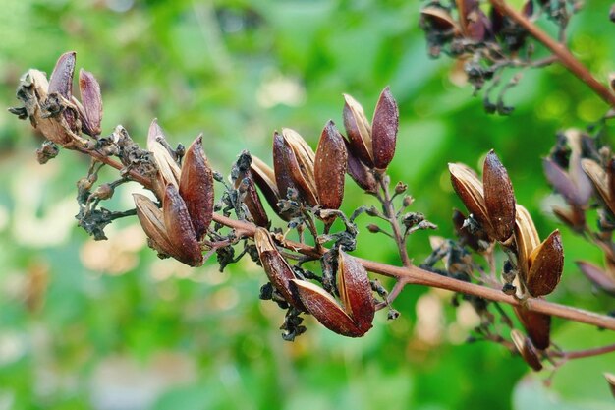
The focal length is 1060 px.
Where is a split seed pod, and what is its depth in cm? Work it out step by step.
Location: (330, 167)
Edges: (329, 208), (331, 121)
Span in the image = √((331 - 329)² + (208 - 121)²) = 87 px
Physical span ≈ 1.2 cm
Depth = focal length × physical span / span in the image = 1060 × 1.2 / 87 = 14.6 cm
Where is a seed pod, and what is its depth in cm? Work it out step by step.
Location: (197, 188)
Edges: (196, 137), (201, 239)
Span in the image = √((201 - 196)² + (239 - 137)²) = 102 px
Physical span ≈ 1.3 cm
Depth = focal length × physical span / span in the image = 1060 × 1.3 / 102 = 13.5 cm
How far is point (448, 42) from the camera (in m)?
0.187
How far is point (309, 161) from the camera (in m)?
0.147
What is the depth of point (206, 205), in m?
0.136
